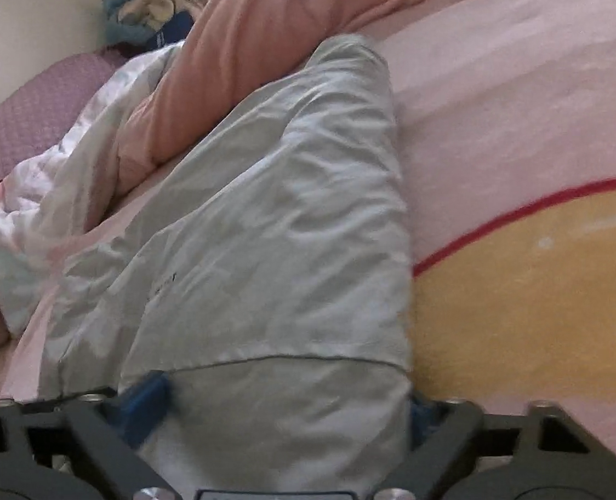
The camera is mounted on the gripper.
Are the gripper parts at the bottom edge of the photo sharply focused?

No, they are blurry.

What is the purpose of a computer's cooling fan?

It moves air to carry heat away from the components and prevent overheating.

distance from camera to the spot at [543, 96]?

17.4 cm.

Where along the depth axis is the spot at [493, 73], counting from the camera?

21.3 cm.

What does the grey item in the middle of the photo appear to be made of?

It appears to be made of woven fabric.

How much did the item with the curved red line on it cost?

The photo cannot show that.

